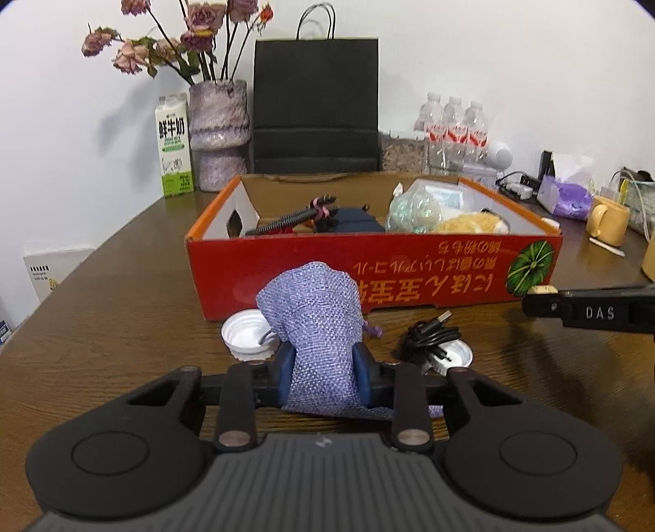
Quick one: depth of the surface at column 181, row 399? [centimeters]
7 centimeters, roughly.
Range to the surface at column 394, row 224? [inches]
Close to 12 inches.
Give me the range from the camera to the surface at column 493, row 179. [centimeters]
Somewhere near 61 centimeters.
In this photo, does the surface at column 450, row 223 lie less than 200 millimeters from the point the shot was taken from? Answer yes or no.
no
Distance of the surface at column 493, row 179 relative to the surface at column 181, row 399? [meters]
approx 0.74 meters
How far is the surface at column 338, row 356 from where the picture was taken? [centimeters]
Maybe 14 centimeters.
